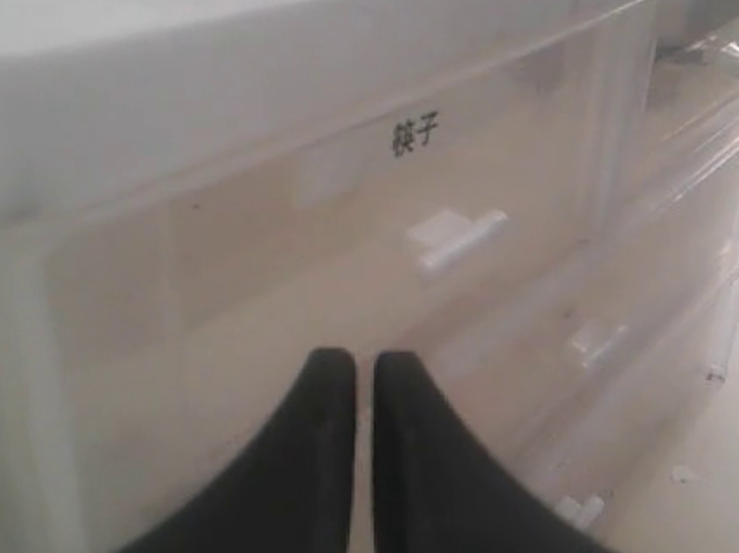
Pixel (405, 510) — depth (mm)?

Pixel (405, 510) lies at roughly 79 millimetres from the camera.

Order pixel (390, 415) and pixel (655, 521) by distance to the camera: which is closest?

Between pixel (390, 415) and pixel (655, 521), the lens is nearest to pixel (390, 415).

How far is pixel (717, 491) from where the picture was taken (mm)?

Looking through the camera, pixel (717, 491) is about 363 millimetres away.

What is the depth value of pixel (435, 403) (mm)?

Looking through the camera, pixel (435, 403) is about 100 millimetres away.

i need the depth for pixel (483, 484)
(Unit: mm)

The image puts pixel (483, 484) at a depth of 82 millimetres.

